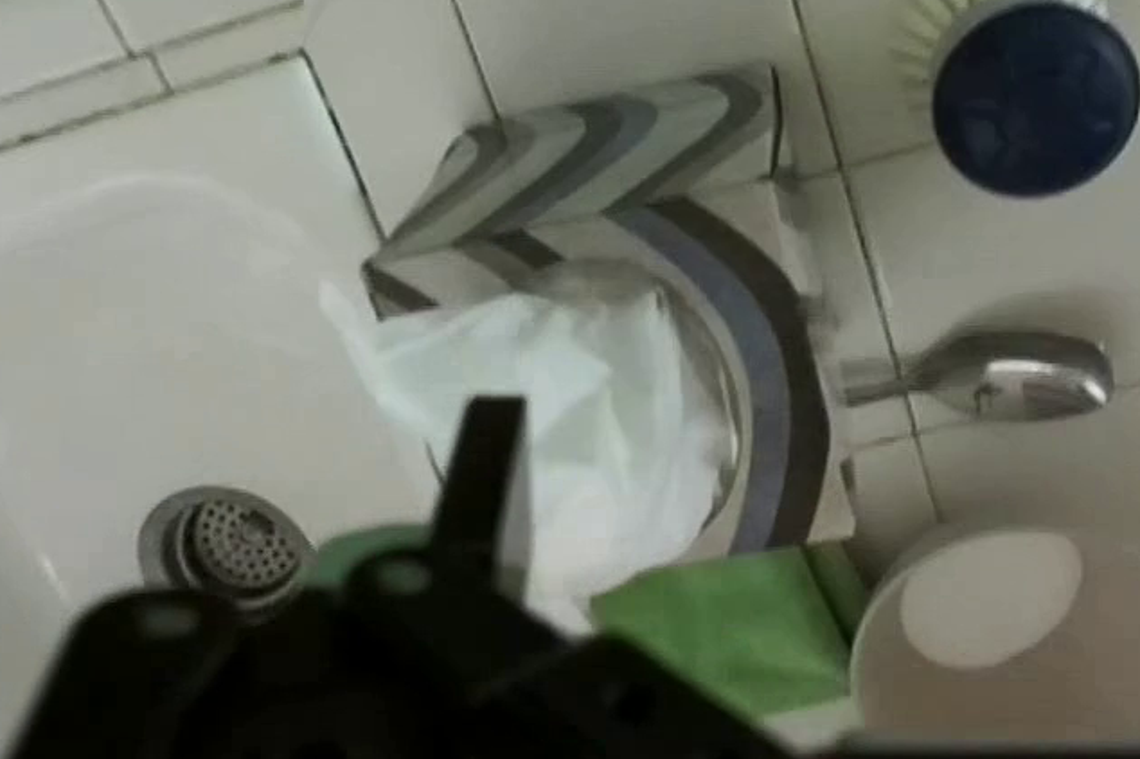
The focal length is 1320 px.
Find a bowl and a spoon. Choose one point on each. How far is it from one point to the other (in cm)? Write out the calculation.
Bowl: at (1104, 633), depth ≈ 49.8 cm
Spoon: at (1013, 375), depth ≈ 46.2 cm
Difference across the image ≈ 11.0 cm
Depth difference = 49.8 - 46.2 = 3.6 cm
Straight-line distance = sqrt(difference across the image^2 + depth difference^2) = sqrt(11.0^2 + 3.6^2) = 11.6 cm
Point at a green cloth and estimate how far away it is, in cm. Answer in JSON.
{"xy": [725, 626], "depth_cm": 51.9}
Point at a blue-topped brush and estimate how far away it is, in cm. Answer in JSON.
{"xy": [1036, 98], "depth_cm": 37.3}
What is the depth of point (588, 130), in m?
0.420
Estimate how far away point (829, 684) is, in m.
0.524
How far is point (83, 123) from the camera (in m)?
0.484
